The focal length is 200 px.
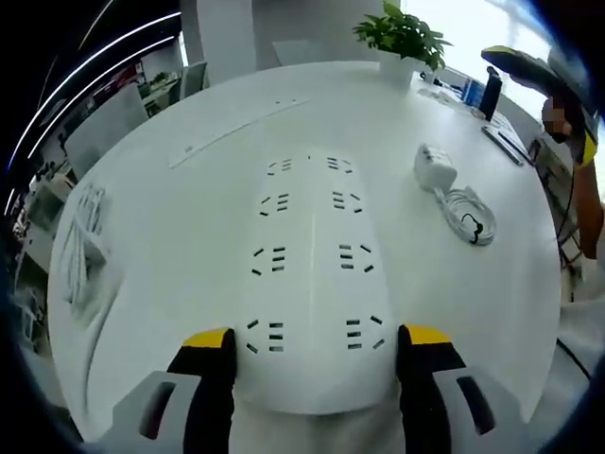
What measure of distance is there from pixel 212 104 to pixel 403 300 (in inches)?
23.25

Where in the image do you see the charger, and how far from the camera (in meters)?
[434,168], 0.166 meters

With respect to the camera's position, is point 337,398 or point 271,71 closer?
point 337,398

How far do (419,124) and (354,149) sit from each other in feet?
0.638

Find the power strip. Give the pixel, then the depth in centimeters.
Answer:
(312, 274), 10.6 centimeters

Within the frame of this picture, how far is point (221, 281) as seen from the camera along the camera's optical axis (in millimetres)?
140

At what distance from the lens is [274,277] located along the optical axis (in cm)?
10.8

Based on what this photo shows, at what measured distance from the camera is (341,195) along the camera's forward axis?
144 mm

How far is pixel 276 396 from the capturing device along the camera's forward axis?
7.3 cm

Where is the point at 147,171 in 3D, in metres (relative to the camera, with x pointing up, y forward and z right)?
(0.109, 0.242, -0.276)

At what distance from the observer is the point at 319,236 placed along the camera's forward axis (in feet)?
0.394

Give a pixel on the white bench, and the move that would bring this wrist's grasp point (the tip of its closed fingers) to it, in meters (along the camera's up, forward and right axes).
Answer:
(170,246), offset (0.040, 0.034, -0.133)

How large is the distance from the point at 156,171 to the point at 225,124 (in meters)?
0.151

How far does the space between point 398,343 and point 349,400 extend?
0.040m

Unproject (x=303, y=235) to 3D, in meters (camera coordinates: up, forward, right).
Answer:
(0.000, 0.121, -0.004)

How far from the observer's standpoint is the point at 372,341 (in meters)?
0.088

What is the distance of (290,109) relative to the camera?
0.321m

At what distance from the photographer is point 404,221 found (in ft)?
0.547

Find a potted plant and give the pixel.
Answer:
(402, 39)

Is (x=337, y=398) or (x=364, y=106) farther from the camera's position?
(x=364, y=106)

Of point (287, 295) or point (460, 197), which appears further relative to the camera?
point (460, 197)
